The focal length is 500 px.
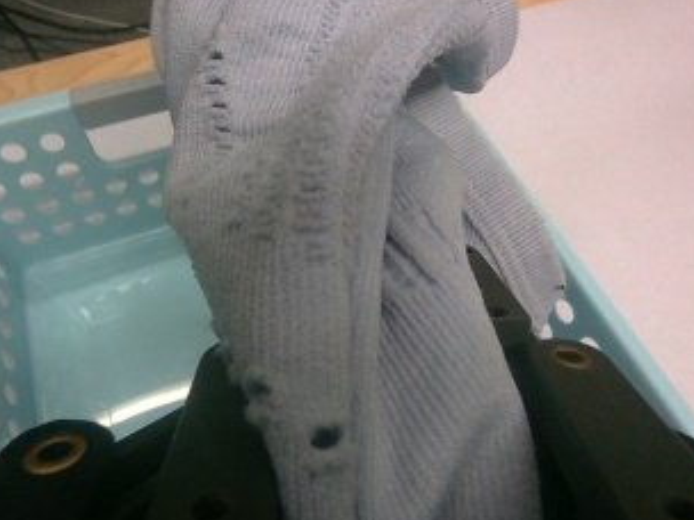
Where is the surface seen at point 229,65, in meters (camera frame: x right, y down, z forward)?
(-0.020, -0.033, 0.083)

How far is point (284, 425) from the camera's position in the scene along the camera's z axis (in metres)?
0.06

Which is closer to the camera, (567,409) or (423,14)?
(567,409)

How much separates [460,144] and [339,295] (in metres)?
0.06

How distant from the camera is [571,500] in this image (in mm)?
61

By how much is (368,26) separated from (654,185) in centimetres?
27.8

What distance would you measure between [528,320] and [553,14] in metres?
0.38

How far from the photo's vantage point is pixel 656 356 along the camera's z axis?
24.4 cm

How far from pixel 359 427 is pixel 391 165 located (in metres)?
0.04

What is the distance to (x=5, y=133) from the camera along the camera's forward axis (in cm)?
18.6

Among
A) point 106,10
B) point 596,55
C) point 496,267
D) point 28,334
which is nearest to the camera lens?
point 496,267

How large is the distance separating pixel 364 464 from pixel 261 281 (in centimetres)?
2.7

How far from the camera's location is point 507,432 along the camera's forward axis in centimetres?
6.8

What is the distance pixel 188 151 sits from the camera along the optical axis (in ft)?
0.26

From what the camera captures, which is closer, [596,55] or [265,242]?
[265,242]

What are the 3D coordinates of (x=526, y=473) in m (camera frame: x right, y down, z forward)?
(0.024, 0.029, 0.067)

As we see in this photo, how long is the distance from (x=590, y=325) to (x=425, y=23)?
0.12 m

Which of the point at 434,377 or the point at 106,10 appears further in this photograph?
the point at 106,10

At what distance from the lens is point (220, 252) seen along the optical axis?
0.07 metres

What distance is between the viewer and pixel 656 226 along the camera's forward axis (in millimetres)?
284

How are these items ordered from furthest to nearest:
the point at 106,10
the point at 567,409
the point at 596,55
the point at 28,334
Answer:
the point at 106,10
the point at 596,55
the point at 28,334
the point at 567,409

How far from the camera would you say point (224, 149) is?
80 millimetres

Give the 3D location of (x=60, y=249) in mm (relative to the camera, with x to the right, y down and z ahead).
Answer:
(-142, -5, 240)
